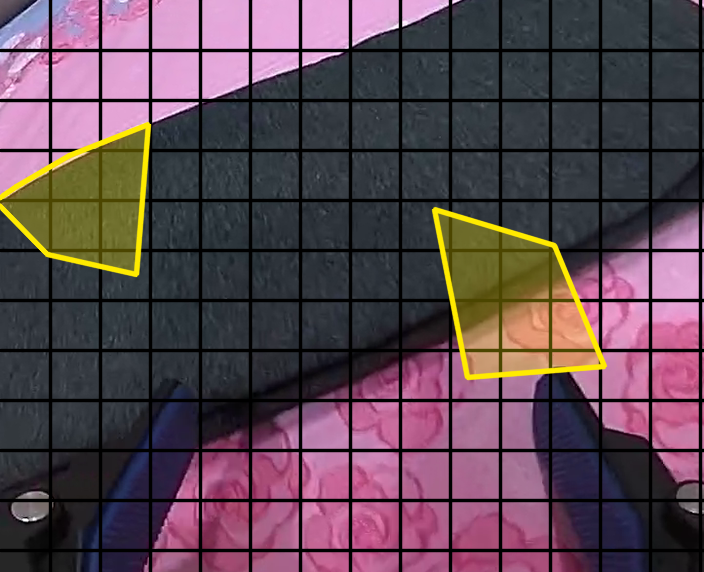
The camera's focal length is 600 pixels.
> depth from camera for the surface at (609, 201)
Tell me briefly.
Around 13.2cm.
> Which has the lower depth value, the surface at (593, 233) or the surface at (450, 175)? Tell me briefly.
It's the surface at (593, 233).
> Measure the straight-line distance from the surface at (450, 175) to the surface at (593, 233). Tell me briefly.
The distance is about 4.2cm.
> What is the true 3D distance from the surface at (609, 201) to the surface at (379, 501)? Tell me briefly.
I get 8.6cm.
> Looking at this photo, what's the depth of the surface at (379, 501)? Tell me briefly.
The camera is 11.9cm from the surface at (379, 501).
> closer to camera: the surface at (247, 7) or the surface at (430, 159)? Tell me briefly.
The surface at (430, 159) is closest.
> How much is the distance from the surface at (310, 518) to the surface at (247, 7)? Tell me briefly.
About 25.2cm.
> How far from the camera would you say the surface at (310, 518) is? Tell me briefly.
Depth: 12.2cm.
